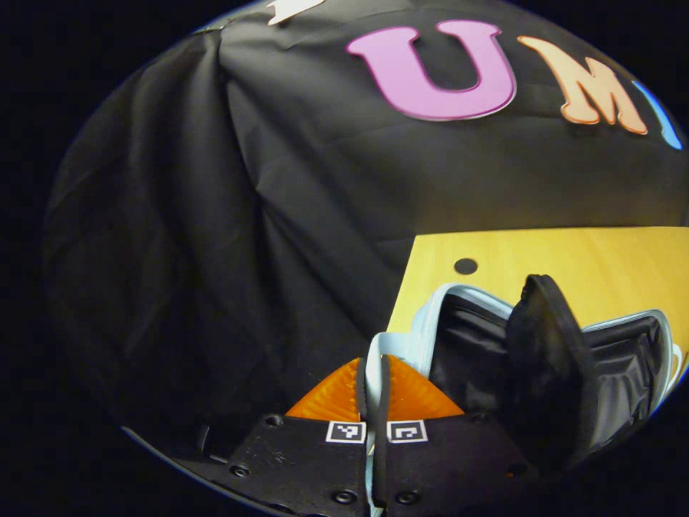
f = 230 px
Q: What depth does the camera see the wooden table at (564,252) at?
A: About 37 cm.
Q: Checking: how far is pixel (439,200) from my camera right now?
A: About 50 cm.
Q: What is the distance between the camera and pixel (410,295)?
A: About 52 cm.
Q: Taking 100 cm as the threshold, is pixel (357,130) beyond it from the camera?
A: No.
